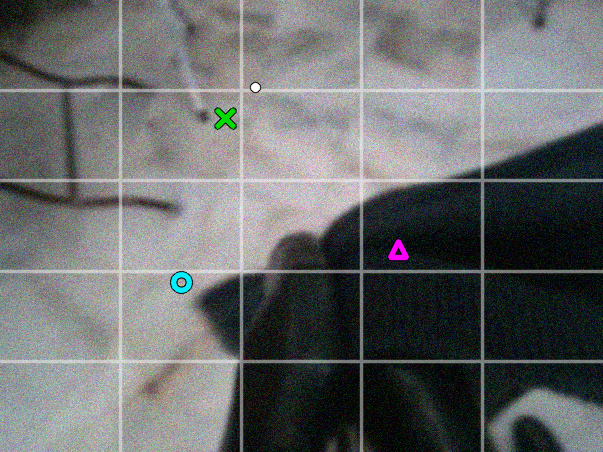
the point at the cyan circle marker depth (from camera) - 0.834 m
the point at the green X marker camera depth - 1.015 m
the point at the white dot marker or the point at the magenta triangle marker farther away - the point at the white dot marker
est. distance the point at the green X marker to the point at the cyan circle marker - 0.449 m
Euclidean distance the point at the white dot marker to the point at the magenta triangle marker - 1.080 m
